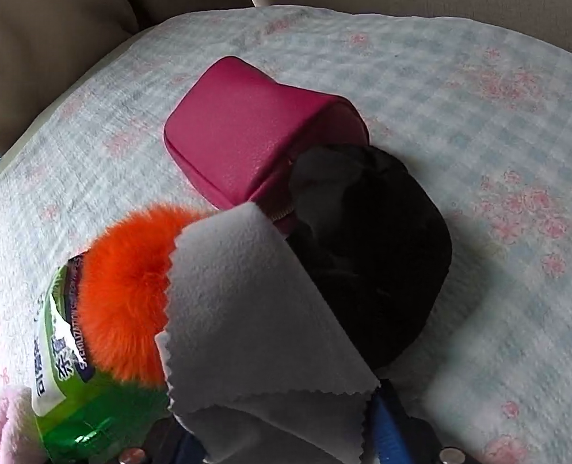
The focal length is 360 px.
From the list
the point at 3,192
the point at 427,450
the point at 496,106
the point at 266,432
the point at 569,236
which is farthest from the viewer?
the point at 3,192

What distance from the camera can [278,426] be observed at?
3.48 inches

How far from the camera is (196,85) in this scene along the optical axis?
18.6 centimetres

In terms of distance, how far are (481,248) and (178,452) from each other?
0.423 ft

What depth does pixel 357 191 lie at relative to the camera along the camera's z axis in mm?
98

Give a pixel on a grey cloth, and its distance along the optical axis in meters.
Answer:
(253, 331), 0.081 meters

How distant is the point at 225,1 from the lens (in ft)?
1.899

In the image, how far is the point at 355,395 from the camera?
9.7cm

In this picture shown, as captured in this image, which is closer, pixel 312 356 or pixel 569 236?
pixel 312 356

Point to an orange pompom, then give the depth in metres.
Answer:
(126,286), 0.108 metres

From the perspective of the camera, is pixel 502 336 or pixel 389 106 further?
pixel 389 106

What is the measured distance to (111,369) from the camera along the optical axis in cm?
10.4

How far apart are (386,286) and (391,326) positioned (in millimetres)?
14

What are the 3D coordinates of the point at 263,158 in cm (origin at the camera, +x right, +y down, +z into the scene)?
(-0.9, -2.9, 13.8)

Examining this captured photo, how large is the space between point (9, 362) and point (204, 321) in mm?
233

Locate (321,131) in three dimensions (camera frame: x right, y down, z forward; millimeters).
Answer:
(14, -41, 139)

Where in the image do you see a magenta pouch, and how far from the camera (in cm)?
[248,137], 14.6 cm

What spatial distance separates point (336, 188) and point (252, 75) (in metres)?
0.099

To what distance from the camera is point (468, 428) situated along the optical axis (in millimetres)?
93

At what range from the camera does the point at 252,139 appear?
144 mm
